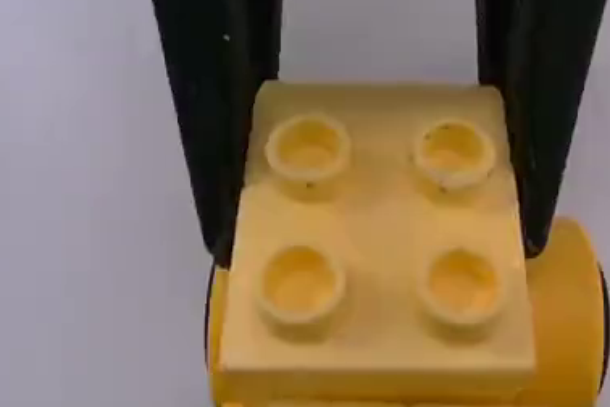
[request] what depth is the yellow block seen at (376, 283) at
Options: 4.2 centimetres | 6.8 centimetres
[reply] 6.8 centimetres
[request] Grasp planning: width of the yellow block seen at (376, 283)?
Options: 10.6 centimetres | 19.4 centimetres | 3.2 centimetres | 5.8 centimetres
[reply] 3.2 centimetres
